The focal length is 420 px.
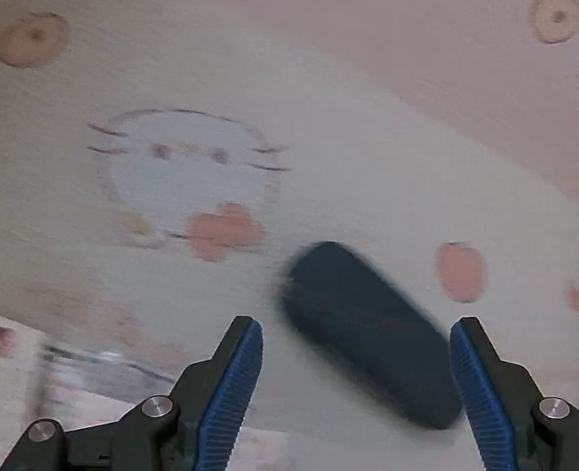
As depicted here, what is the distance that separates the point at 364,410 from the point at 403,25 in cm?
34.4

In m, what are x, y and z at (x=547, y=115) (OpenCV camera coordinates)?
(0.294, -0.139, 0.403)

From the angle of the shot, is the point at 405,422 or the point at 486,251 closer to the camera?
the point at 405,422

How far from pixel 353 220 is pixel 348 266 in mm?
55

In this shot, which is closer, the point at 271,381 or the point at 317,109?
the point at 271,381

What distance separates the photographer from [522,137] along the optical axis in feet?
1.389

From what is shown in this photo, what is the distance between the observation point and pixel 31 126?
233mm

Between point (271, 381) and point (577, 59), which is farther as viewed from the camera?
point (577, 59)

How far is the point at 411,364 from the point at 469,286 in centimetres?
11.4

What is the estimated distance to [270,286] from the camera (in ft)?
0.868

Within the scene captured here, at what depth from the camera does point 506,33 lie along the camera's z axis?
1.150 feet

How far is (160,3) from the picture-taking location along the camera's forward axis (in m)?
0.308

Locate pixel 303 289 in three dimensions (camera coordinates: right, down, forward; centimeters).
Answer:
(0.8, 3.3, 25.3)

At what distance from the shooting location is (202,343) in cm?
23.5

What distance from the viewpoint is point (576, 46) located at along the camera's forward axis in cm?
33.8

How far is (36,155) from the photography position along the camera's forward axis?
0.230 m

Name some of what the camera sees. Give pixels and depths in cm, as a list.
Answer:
- printed packet (22, 372): 17.2 cm
- dark blue oblong case (371, 335): 25.3 cm

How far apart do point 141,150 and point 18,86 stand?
109 mm
